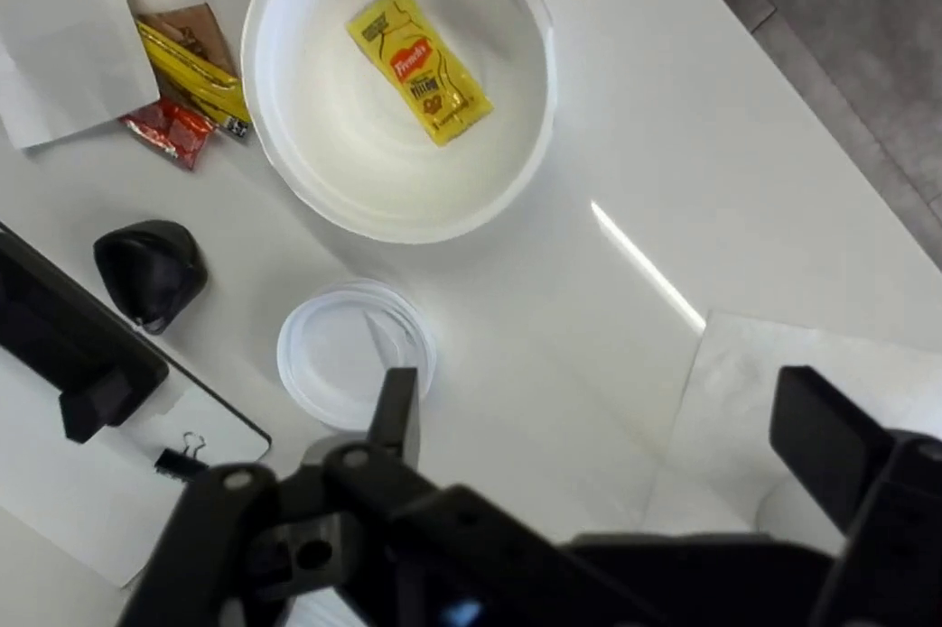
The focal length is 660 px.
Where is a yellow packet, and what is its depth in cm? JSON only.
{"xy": [422, 68], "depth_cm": 36.2}
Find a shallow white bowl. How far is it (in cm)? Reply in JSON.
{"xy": [363, 159], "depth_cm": 38.0}
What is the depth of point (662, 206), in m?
0.387
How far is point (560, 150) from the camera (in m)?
0.379
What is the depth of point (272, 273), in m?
0.421
